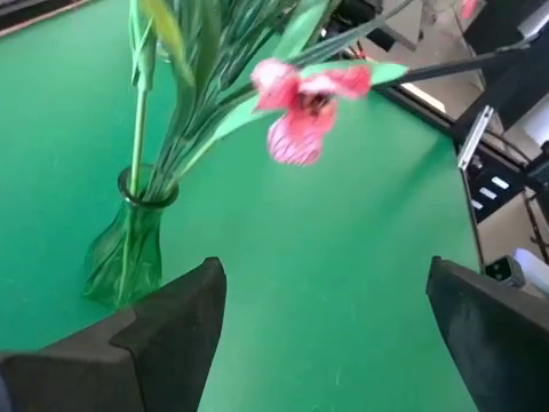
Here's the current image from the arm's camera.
> What's the depth of the point at <204, 332> in this frame? Measure in centimeters. Number only.
8.6
> The point at <29, 58> and the point at <48, 223>: distance? Measure in centimeters. Number only.
22.9
> Which one is deeper in the image, the point at <195, 375> or the point at <72, 387>?
point at <195, 375>
> How far does the point at <48, 223> lie from the point of view of this shot? Measure in centimeters. Number only.
33.0
> What's the range from the camera to the point at <246, 160>? Measure in centimeters. Number only.
48.5
